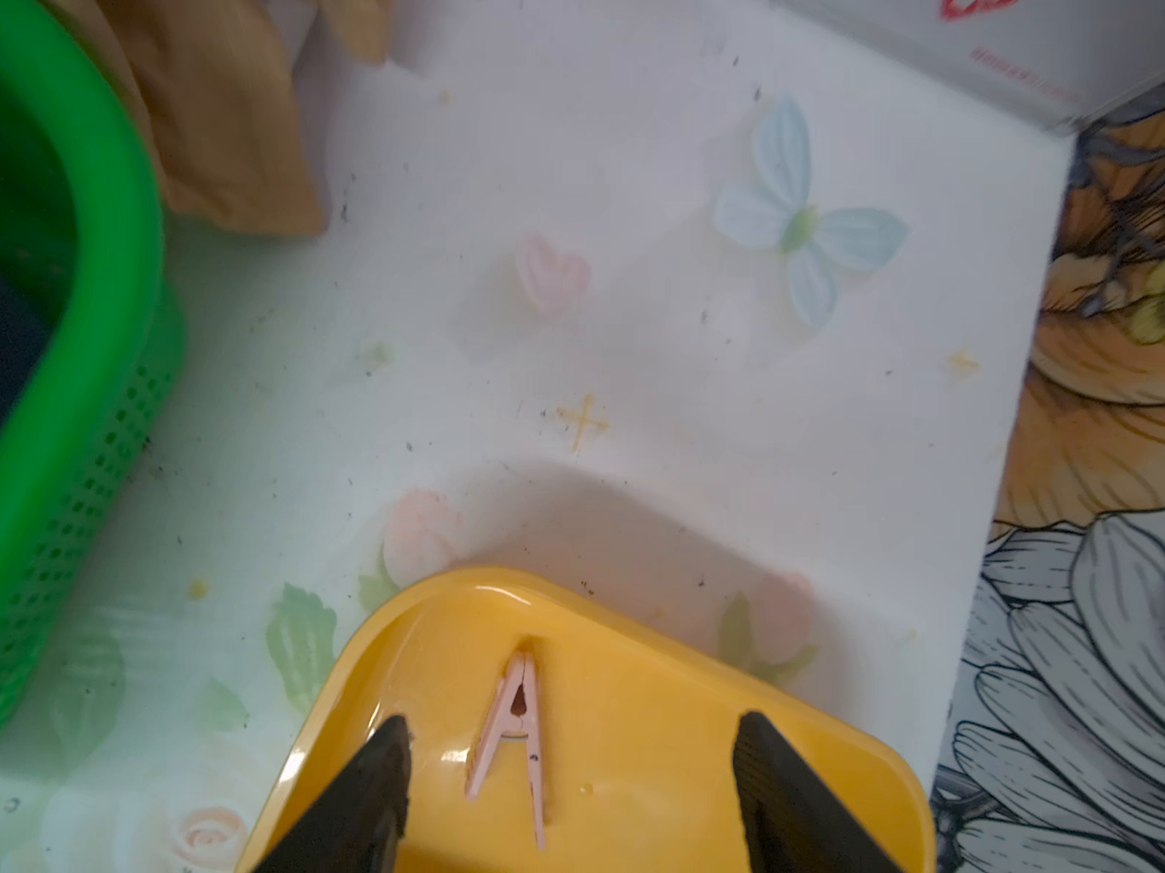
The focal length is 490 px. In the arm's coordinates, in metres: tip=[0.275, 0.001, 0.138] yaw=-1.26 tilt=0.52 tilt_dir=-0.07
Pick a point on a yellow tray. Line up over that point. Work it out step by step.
Yellow tray: at (682, 702)
Spot straight below the gripper: (516, 576)
Gap right in the picture ≈ 0.080 m
Gap up in the picture ≈ -0.058 m
Picture right, in the arm's axes = (cos(yaw), sin(yaw)) = (cos(-1.26), sin(-1.26)) = (0.306, -0.952)
Picture up, in the arm's axes = (-sin(yaw), cos(yaw)) = (0.952, 0.306)
Move = gap right × picture right + gap up × picture up = 0.080 × (0.306, -0.952) + (-0.058) × (0.952, 0.306) = (-0.031, -0.094) m
Goal = tip + move = (0.275, 0.001) + (-0.031, -0.094) = (0.244, -0.093) m
Distance to move = √((-0.031)² + (-0.094)²) = 0.099 m
Lined up already (within 0.02 m)? 0.099 ≥ 0.02, so no
